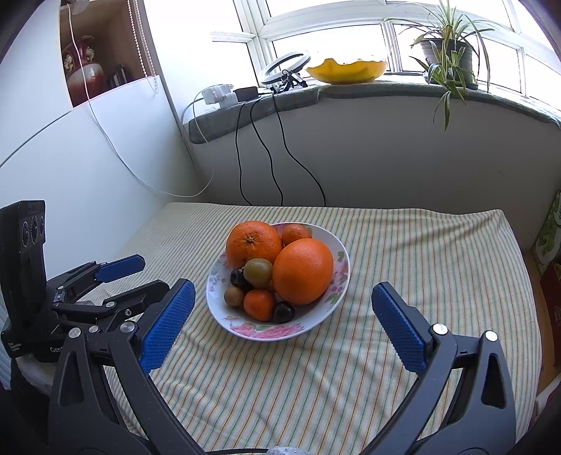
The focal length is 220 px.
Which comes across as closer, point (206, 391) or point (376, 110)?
point (206, 391)

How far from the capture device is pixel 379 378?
0.140m

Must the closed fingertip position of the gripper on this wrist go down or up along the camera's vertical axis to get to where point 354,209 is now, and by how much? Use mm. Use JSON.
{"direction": "up", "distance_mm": 55}

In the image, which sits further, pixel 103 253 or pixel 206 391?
pixel 103 253

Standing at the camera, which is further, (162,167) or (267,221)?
(162,167)

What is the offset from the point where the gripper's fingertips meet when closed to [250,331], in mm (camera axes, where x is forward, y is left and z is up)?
(66, 32, -74)

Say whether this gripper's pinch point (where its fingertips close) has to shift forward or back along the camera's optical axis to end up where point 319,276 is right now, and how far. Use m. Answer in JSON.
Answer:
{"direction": "forward", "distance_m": 0.070}

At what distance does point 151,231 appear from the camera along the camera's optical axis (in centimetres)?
47.3

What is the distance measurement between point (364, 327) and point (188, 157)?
681 millimetres

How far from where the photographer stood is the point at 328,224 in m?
0.335

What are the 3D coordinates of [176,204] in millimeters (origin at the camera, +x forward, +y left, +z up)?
(550, 292, 45)

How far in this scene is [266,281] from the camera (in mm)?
216

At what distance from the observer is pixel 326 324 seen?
0.675ft

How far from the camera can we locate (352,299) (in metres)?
0.222

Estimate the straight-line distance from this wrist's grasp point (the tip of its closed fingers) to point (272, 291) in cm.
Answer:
10.2

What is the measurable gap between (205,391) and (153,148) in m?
0.605

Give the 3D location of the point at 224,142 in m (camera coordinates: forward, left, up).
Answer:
(0.548, 0.155, 0.214)

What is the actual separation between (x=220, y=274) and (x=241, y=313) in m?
0.067

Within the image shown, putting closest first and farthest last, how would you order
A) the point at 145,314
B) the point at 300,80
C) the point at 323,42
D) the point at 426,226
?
the point at 145,314, the point at 426,226, the point at 300,80, the point at 323,42

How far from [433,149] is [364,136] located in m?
0.159

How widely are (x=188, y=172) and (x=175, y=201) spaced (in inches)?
4.28

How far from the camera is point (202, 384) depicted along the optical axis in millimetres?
170

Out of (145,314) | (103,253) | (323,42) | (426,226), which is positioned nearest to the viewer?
(145,314)

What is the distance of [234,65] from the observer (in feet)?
2.834

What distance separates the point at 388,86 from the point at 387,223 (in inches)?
10.88

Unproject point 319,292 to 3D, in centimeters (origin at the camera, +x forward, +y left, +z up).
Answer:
(20.1, -3.7, -7.0)

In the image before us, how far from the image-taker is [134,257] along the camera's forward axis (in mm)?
181
